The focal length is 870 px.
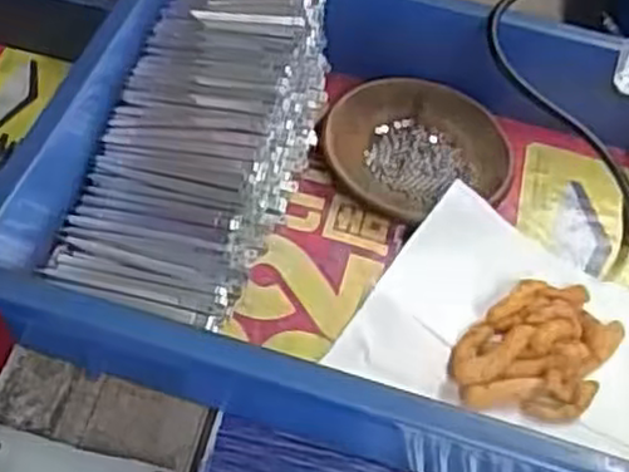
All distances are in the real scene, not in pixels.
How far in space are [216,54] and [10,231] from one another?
0.493 feet

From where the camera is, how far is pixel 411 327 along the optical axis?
0.46 metres

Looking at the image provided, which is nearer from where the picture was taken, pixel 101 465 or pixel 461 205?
pixel 101 465

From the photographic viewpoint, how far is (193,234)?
442 mm

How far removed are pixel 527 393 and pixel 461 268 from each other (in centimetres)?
7.6

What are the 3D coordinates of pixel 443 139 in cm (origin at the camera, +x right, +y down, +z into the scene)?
(7.9, -6.0, 54.1)

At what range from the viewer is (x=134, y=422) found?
1.369 feet

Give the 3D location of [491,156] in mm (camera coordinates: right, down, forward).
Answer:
(107, -49, 539)

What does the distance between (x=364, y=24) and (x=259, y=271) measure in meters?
0.17

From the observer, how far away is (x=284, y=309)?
1.510 feet

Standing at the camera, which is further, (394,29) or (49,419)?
(394,29)

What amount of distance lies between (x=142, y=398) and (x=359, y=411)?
12.0 centimetres

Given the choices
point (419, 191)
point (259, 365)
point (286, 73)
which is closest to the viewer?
point (259, 365)

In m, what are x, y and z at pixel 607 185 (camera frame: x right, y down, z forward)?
(0.175, -0.031, 0.539)

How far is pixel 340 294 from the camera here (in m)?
0.47

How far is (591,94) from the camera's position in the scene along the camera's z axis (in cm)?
54.5

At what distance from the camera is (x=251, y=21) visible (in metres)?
0.49

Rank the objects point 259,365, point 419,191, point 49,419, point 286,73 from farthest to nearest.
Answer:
1. point 419,191
2. point 286,73
3. point 49,419
4. point 259,365

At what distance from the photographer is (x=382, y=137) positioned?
0.54 metres

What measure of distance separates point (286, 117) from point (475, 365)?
0.17 m

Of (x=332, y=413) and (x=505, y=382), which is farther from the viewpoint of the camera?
(x=505, y=382)

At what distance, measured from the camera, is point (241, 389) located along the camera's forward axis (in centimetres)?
38.1

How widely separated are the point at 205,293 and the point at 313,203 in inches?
3.88
